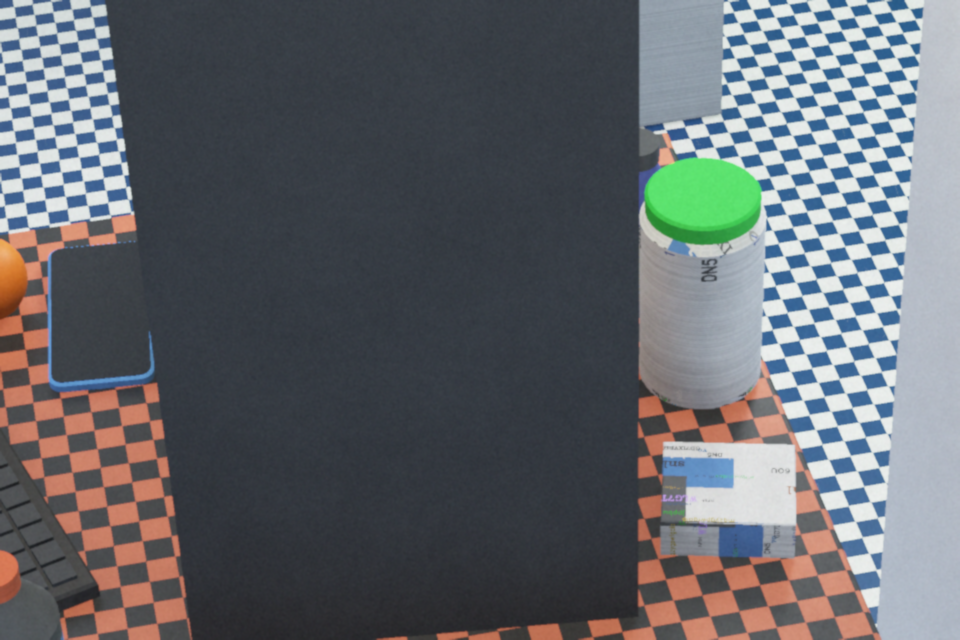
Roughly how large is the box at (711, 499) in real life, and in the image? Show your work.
Physical size ≈ 8.1 cm
Endpoints: (662, 498), (795, 501)
Apparent size = √((795 - 662)² + (501 - 498)²) = 133 px
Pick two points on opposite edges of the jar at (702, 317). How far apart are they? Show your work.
Physical size ≈ 16.4 cm
Endpoints: (702, 158), (702, 409)
Apparent size = 409 - 158 = 251 px
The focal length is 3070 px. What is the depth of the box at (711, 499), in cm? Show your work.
Depth = focal length × physical size / apparent size = 3070 × 8.1 / 133 = 187.0 cm
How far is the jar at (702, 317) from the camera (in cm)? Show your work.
Depth = focal length × physical size / apparent size = 3070 × 16.4 / 251 = 200.6 cm
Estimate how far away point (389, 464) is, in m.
1.742
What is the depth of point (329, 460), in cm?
173.6
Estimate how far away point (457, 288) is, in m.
1.662
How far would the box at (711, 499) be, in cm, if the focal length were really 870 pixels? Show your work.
Depth = focal length × physical size / apparent size = 870 × 8.1 / 133 = 53.0 cm
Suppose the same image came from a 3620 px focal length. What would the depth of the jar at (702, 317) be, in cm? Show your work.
Depth = focal length × physical size / apparent size = 3620 × 16.4 / 251 = 236.5 cm
